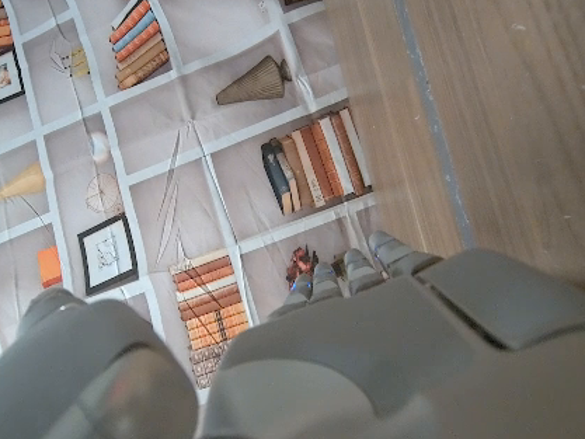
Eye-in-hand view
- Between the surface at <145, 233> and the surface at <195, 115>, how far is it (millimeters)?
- 209 mm.
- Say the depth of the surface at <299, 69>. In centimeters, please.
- 53.8 cm.
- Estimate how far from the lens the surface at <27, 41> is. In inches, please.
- 23.8 in.
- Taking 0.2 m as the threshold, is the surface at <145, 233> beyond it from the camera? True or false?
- True.
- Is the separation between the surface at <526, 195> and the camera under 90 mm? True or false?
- False.
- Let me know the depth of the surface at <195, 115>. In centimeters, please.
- 54.7 cm.
